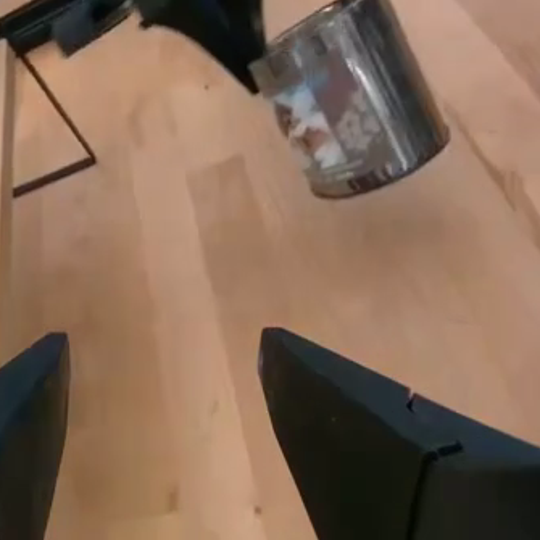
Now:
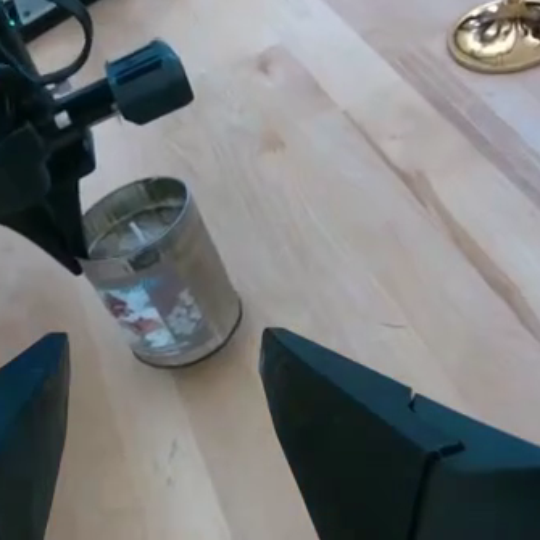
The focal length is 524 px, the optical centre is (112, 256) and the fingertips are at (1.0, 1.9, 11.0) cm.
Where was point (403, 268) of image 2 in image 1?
[477, 266]
